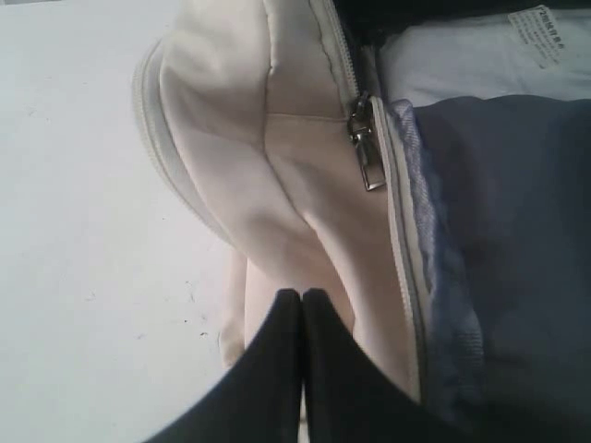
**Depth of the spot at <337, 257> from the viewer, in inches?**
6.2in

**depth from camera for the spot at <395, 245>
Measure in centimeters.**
13.0cm

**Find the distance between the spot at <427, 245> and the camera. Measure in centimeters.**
12.7cm

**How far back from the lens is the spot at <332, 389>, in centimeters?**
7.2cm

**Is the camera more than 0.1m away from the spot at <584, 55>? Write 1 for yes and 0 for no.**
1

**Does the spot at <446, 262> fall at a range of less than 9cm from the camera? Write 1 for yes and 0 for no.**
0

